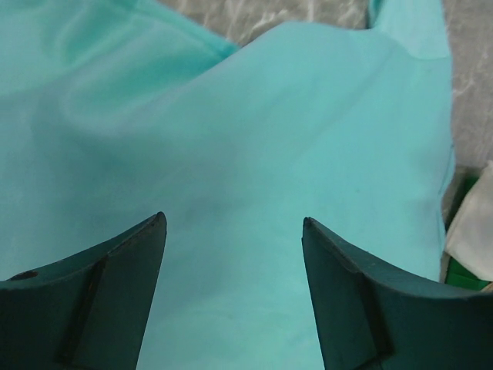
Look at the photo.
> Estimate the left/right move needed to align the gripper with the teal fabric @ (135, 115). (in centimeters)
The left-right offset of the teal fabric @ (135, 115) with respect to the end effector is 6.7 centimeters to the left.
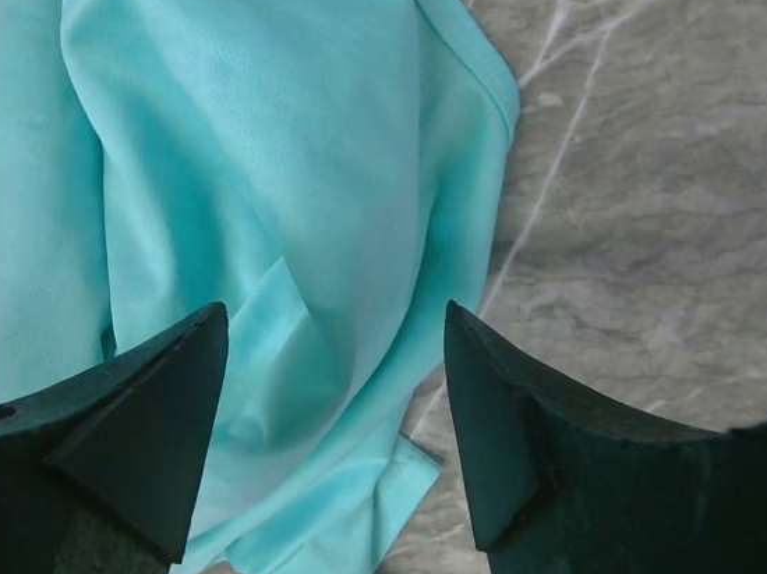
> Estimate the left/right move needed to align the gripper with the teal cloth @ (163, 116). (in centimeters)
The left-right offset of the teal cloth @ (163, 116) with respect to the end effector is 5.5 centimeters to the left.
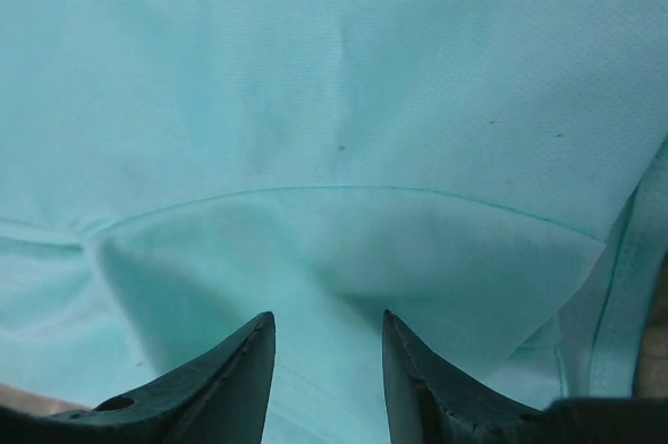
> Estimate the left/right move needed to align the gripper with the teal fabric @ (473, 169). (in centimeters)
The left-right offset of the teal fabric @ (473, 169) with respect to the end effector is 4.5 centimeters to the right.
